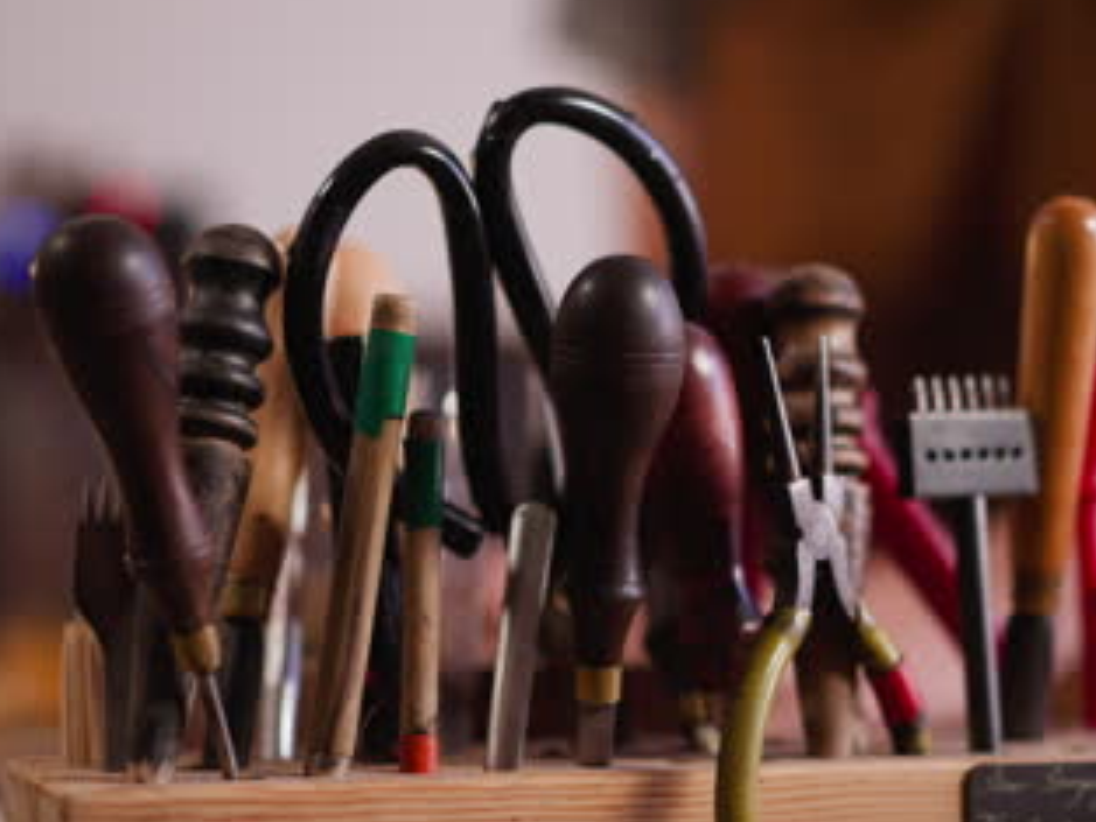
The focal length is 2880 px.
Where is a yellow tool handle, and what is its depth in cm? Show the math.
Location: (1059, 386)
Edges: (1038, 613), (1073, 197)
Apparent size = √((1073 − 1038)² + (613 − 197)²) = 417 px
Real size ≈ 9.8 cm
Depth = focal length × real size ÷ apparent size = 2880 × 9.8 ÷ 417 = 67.7 cm
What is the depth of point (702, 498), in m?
0.650
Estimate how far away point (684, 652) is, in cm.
67.0
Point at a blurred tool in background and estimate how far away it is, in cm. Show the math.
Location: (845, 459)
Edges: (817, 267), (838, 757)
Apparent size = √((838 − 817)² + (757 − 267)²) = 490 px
Real size ≈ 11.1 cm
Depth = focal length × real size ÷ apparent size = 2880 × 11.1 ÷ 490 = 65.2 cm
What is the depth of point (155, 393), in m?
0.576
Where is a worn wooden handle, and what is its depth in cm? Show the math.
Location: (362, 533)
Edges: (327, 771), (393, 295)
Apparent size = √((393 − 327)² + (771 − 295)²) = 481 px
Real size ≈ 10.2 cm
Depth = focal length × real size ÷ apparent size = 2880 × 10.2 ÷ 481 = 61.1 cm
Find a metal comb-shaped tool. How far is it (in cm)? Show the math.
Location: (964, 484)
Edges: (964, 379), (985, 750)
Apparent size = √((985 − 964)² + (750 − 379)²) = 372 px
Real size ≈ 8.6 cm
Depth = focal length × real size ÷ apparent size = 2880 × 8.6 ÷ 372 = 66.6 cm
